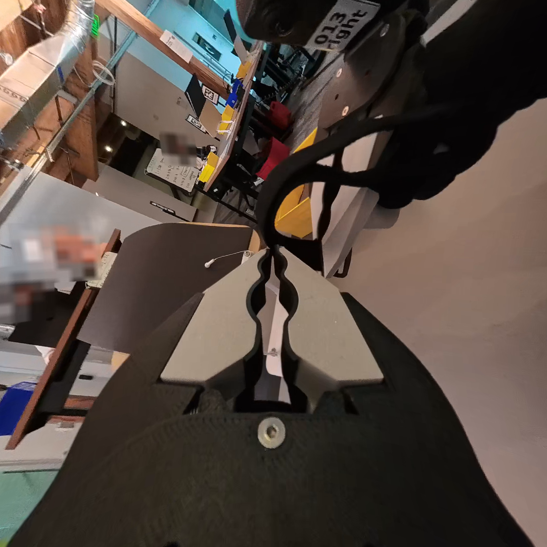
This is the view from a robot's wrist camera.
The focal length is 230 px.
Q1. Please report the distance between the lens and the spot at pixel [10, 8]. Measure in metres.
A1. 2.469 m

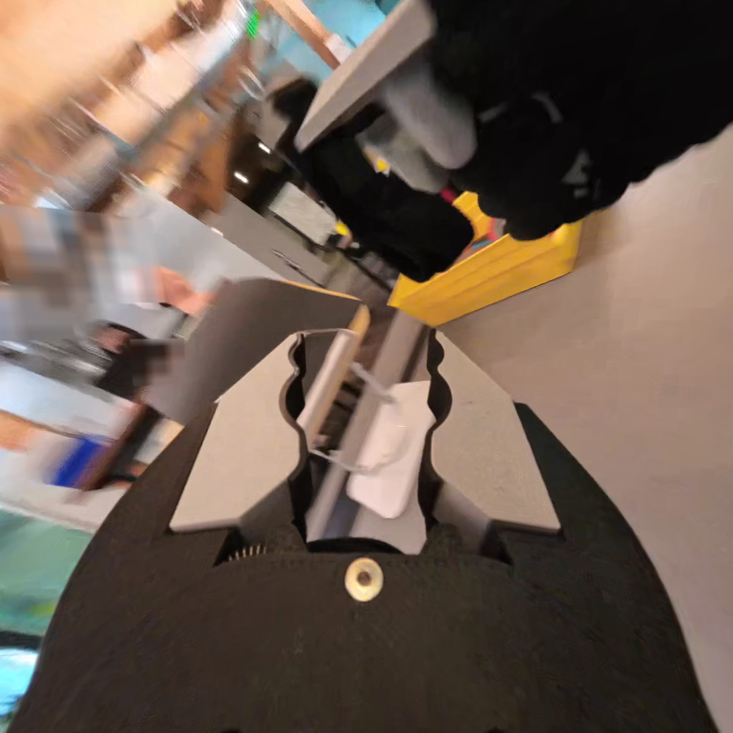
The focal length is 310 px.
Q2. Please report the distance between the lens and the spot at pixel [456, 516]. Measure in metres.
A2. 0.067 m

